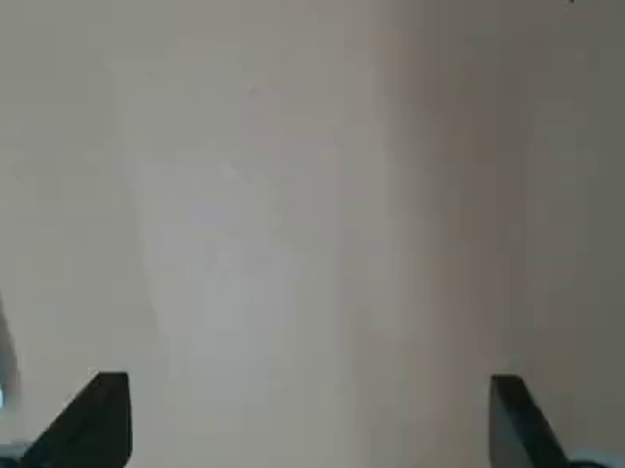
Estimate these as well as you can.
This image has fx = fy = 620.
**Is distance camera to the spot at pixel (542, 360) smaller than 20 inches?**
no

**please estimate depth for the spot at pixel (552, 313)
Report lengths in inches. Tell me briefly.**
Looks like 23.4 inches.

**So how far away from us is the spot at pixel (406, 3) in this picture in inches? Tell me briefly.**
Depth: 21.2 inches.

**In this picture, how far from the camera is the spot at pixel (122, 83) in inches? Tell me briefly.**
Close to 22.4 inches.

